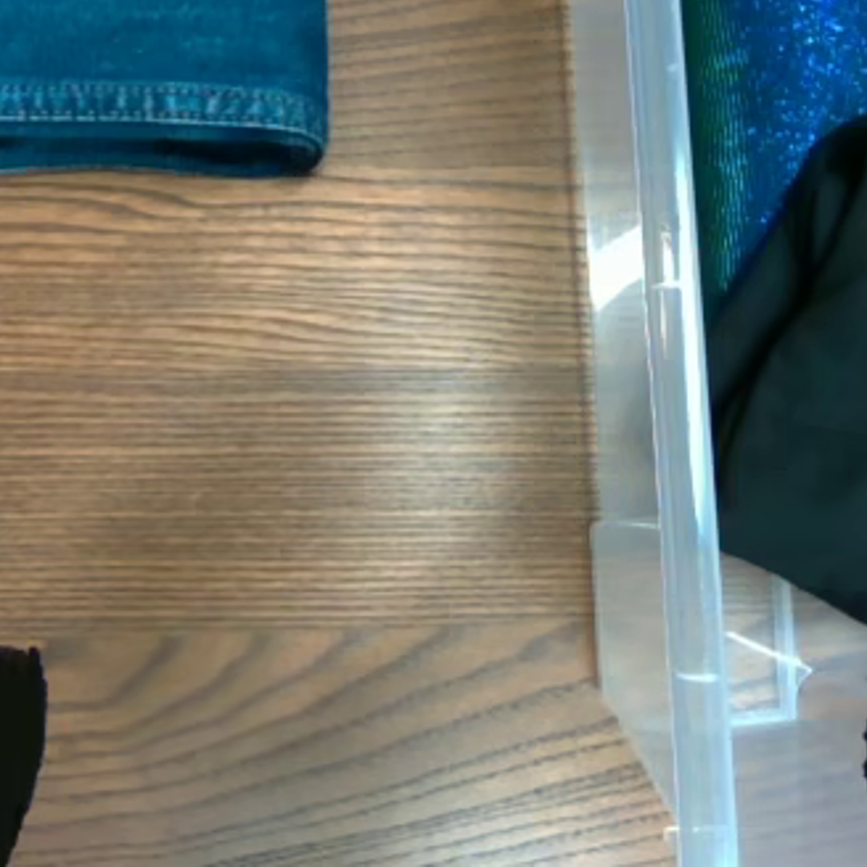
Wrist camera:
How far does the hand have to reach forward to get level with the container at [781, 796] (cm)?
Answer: 14.3 centimeters.
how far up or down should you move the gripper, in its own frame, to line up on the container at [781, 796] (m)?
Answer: Down: 0.196 meters.
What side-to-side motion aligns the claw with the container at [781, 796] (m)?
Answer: Right: 0.119 meters.
